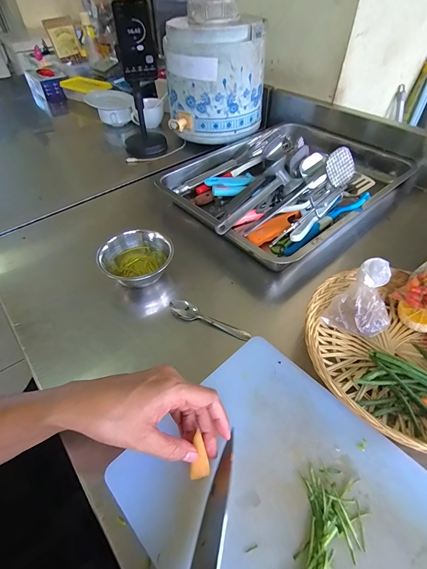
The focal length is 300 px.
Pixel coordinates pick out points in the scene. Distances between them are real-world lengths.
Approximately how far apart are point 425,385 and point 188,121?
0.702 metres

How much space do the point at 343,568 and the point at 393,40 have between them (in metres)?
1.009

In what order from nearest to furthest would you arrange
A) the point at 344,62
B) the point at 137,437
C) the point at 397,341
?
the point at 137,437 → the point at 397,341 → the point at 344,62

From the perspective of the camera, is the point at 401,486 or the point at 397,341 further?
the point at 397,341

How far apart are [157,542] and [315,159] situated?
0.602 meters

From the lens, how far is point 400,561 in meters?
0.246

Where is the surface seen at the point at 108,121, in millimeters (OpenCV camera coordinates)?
(-304, -476, 854)

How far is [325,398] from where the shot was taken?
33.4 cm

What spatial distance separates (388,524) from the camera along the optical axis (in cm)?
26.0

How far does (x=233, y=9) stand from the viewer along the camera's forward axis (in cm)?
62.8

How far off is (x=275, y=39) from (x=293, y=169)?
463 millimetres

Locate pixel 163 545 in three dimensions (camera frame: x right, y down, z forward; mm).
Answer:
(-43, 224, 258)

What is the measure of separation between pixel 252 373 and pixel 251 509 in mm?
128

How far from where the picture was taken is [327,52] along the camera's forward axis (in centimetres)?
67.9

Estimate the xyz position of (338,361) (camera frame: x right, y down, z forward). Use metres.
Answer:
(0.151, 0.093, 0.361)

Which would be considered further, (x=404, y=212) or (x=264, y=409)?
(x=404, y=212)

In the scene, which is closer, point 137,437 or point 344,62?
point 137,437

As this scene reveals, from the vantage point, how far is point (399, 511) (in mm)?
265

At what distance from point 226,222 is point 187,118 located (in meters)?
0.396

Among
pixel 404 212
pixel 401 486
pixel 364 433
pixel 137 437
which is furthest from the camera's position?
pixel 404 212

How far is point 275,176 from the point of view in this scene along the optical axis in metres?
0.545

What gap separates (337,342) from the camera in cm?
38.1

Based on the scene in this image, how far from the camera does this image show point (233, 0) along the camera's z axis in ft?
2.040
